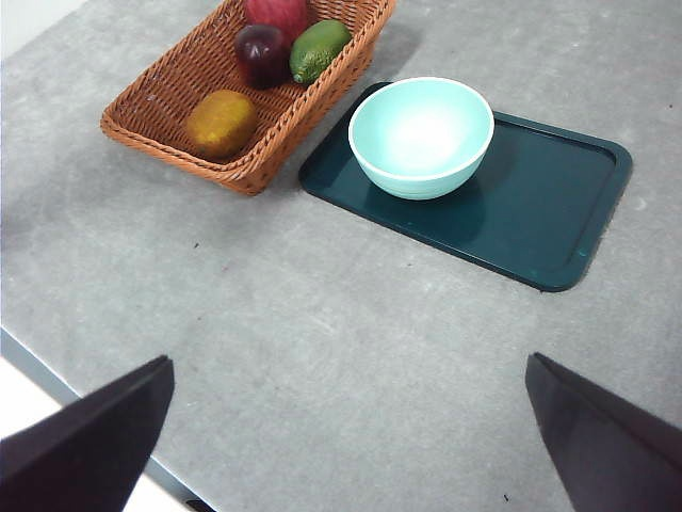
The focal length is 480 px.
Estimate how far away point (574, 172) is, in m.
0.418
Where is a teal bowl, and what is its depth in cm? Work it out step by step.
Pixel: (421, 136)
Edges: (362, 171), (485, 100)
Size in the image = √((485 − 362)² + (171 − 100)²) = 142 px
Physical size ≈ 12.2 cm
Depth = focal length × physical size ÷ size in the image = 480 × 12.2 ÷ 142 = 41.2 cm
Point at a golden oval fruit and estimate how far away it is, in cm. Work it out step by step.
Pixel: (221, 123)
Edges: (199, 102), (243, 146)
Size in the image = √((243 − 199)² + (146 − 102)²) = 62 px
Physical size ≈ 5.8 cm
Depth = focal length × physical size ÷ size in the image = 480 × 5.8 ÷ 62 = 44.9 cm
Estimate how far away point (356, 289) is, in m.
0.391
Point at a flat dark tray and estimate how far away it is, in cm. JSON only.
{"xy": [555, 203], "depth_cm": 40.4}
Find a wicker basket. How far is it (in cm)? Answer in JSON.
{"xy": [171, 75], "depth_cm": 51.0}
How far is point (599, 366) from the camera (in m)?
0.331
